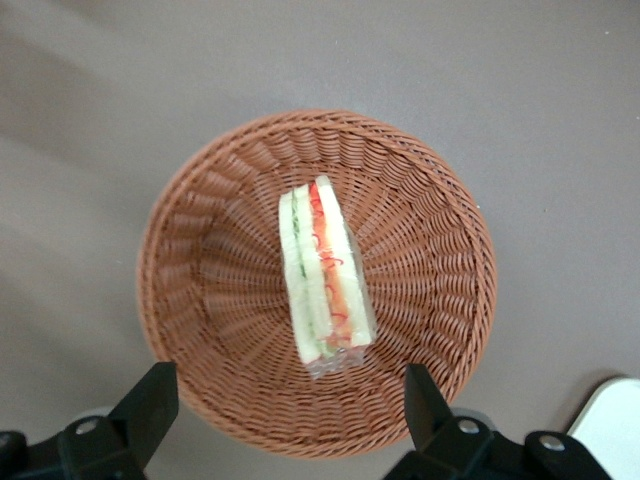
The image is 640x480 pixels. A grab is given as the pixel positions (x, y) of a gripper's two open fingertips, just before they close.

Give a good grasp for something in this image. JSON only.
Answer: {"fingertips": [[268, 314], [387, 282]]}

